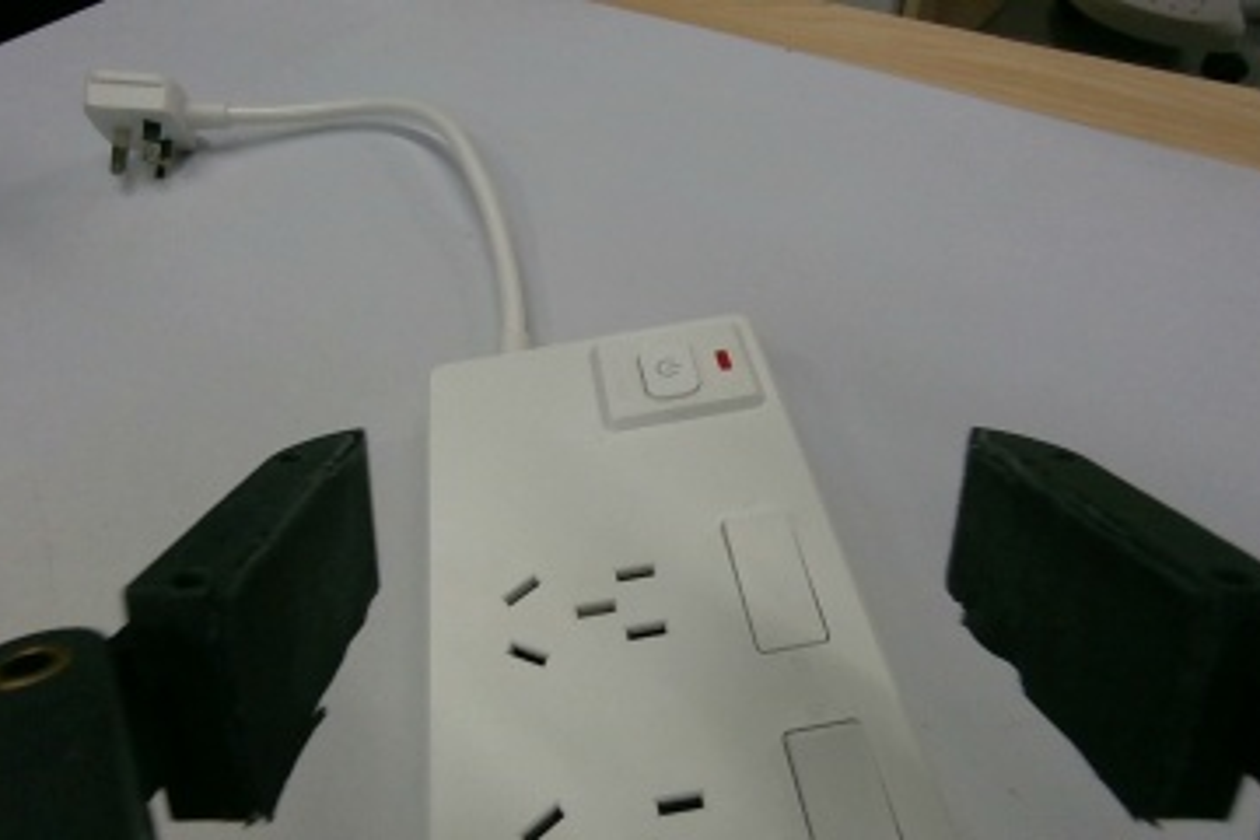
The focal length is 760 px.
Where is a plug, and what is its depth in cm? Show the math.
Location: (131, 99)
Edge pixels: (96, 124), (187, 124)
Apparent span = 187 - 96 = 91 px
Actual span ≈ 3.6 cm
Depth = focal length × actual span / apparent span = 760 × 3.6 / 91 = 30.1 cm
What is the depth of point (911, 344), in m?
0.219
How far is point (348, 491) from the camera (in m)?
0.089
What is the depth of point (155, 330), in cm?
25.8
